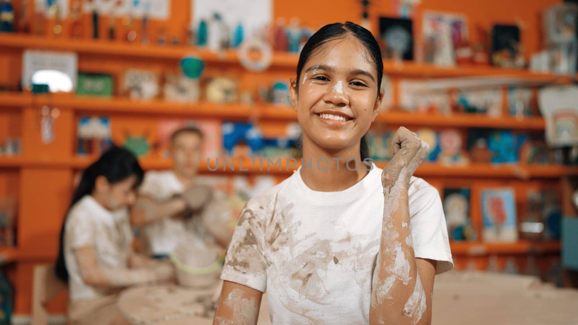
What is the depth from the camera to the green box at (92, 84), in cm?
316.6
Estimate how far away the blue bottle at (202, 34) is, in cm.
321.9
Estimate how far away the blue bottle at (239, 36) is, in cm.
329.1
